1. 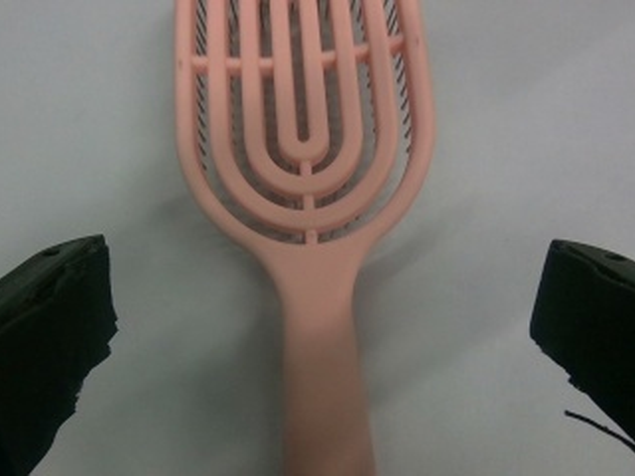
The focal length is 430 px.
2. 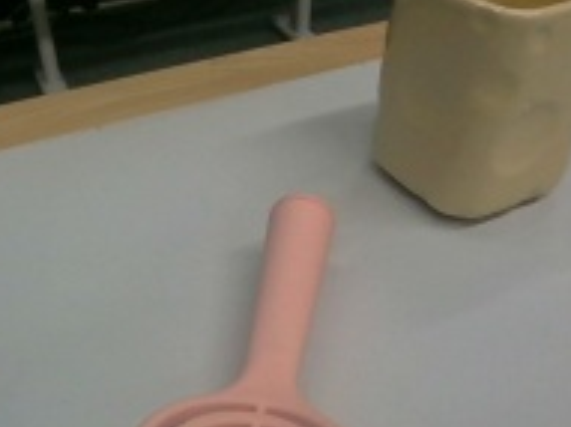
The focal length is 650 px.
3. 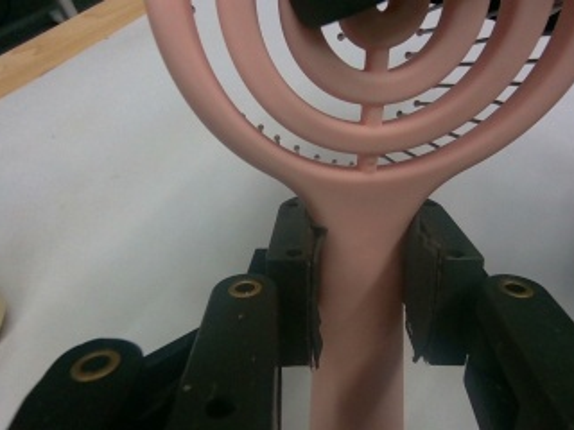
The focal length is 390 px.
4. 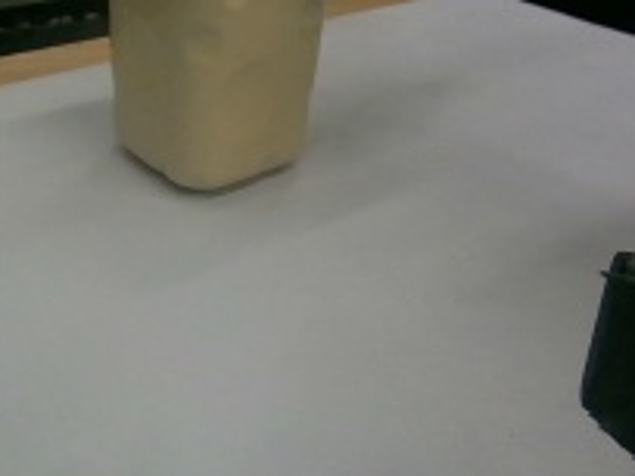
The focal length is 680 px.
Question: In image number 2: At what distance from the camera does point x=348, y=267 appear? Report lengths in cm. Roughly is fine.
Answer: About 32 cm from the camera.

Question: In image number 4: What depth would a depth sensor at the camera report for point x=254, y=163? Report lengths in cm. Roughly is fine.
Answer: That's 34 cm.

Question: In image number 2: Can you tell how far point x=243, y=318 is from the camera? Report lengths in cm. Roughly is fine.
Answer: I'd estimate 29 cm.

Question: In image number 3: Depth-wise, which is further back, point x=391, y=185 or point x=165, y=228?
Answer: Point x=165, y=228 lies farther out.

